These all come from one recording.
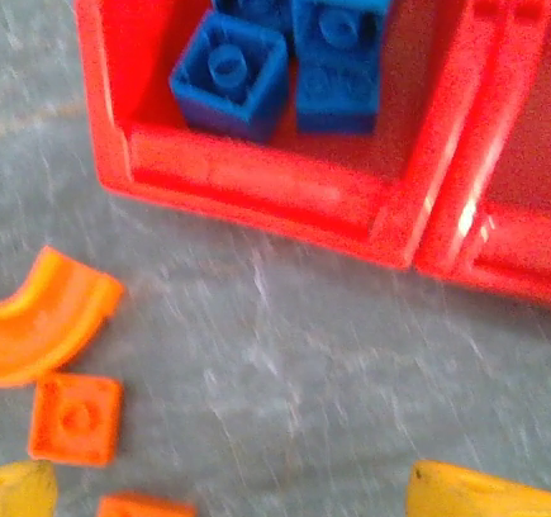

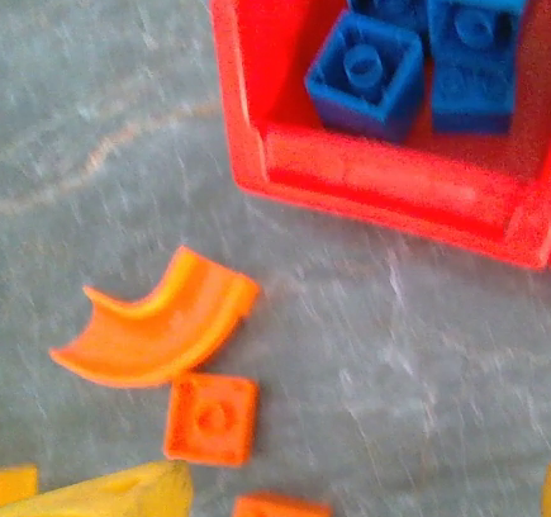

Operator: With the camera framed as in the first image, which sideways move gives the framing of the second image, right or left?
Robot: Left.
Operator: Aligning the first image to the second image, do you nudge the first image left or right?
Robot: Right.
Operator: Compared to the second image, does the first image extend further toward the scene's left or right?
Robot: Right.
